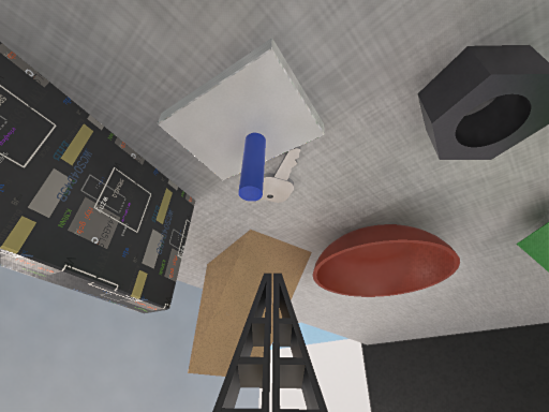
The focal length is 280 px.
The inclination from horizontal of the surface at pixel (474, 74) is 90 degrees.
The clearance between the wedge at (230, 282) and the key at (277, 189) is 42 mm.
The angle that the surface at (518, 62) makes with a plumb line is 0 degrees.
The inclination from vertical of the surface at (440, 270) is 23 degrees.
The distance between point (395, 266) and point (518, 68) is 176 mm.
